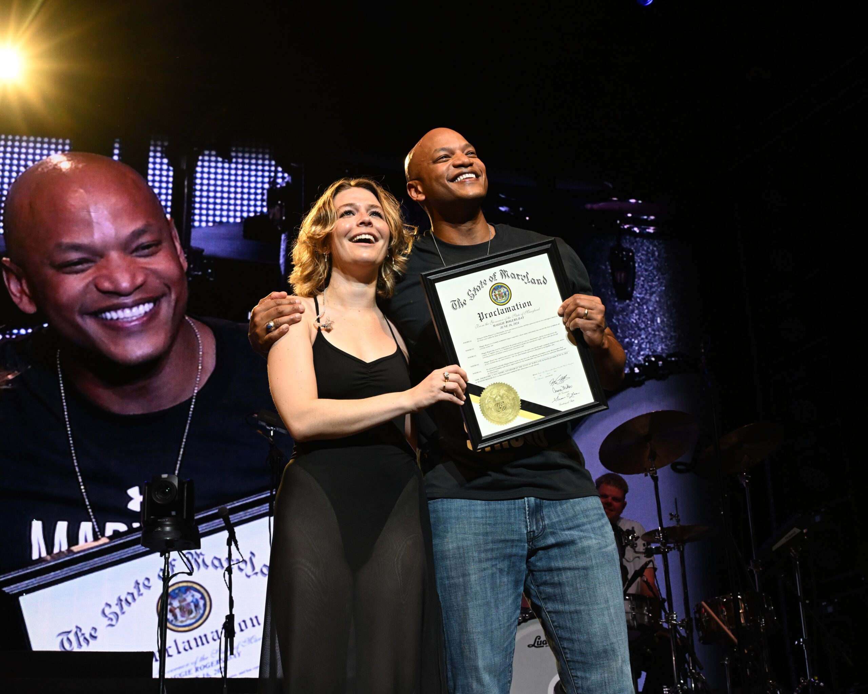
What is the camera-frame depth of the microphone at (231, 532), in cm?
397.7
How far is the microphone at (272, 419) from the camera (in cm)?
392.6
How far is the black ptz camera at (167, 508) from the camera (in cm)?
368.6
